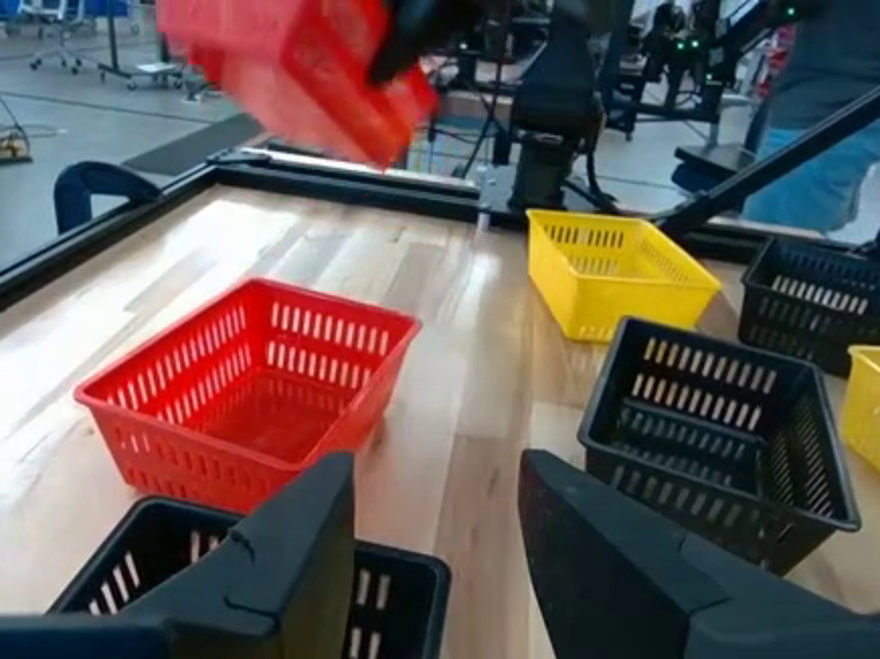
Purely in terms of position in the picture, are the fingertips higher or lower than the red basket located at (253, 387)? lower
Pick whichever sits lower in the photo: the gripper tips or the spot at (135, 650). the spot at (135, 650)
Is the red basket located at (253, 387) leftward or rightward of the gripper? left
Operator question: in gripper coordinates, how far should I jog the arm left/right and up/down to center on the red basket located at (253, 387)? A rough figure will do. left 9 centimeters, down 9 centimeters
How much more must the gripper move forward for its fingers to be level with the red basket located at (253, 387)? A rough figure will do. about 28 centimeters
